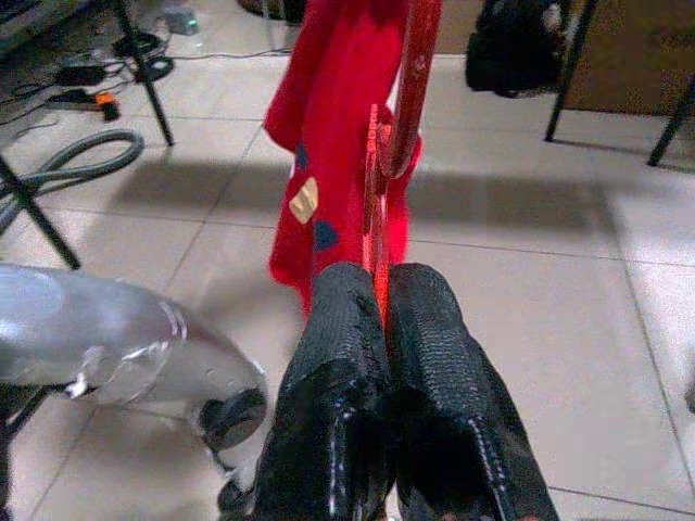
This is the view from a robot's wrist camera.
camera-to-pixel x=62, y=281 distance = 0.338 m
camera-to-pixel x=70, y=373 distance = 0.324 m
camera-to-pixel x=569, y=70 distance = 1.188 m
camera-to-pixel x=225, y=436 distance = 0.512 m
